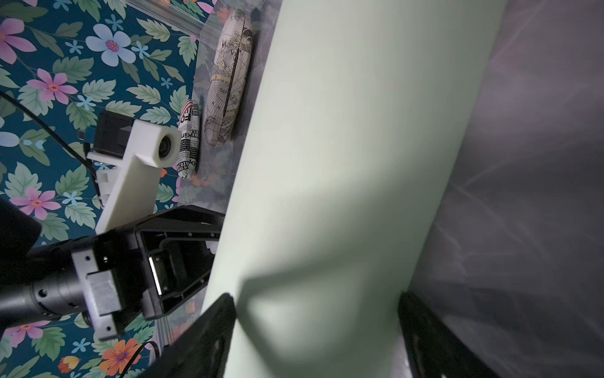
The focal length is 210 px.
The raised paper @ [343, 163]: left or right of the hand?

Right.

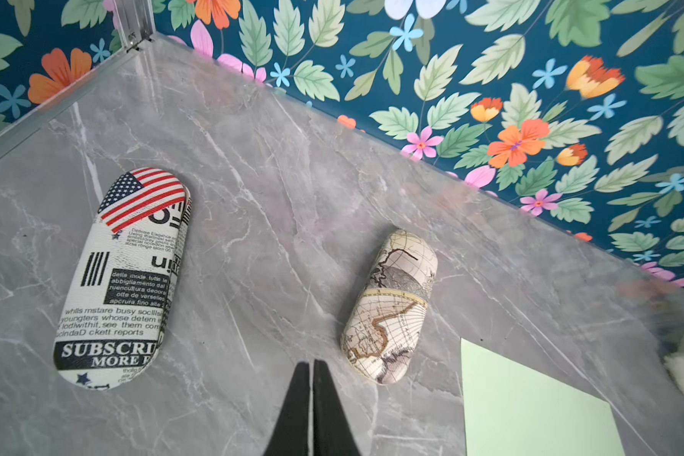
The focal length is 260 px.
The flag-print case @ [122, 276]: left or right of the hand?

Left.

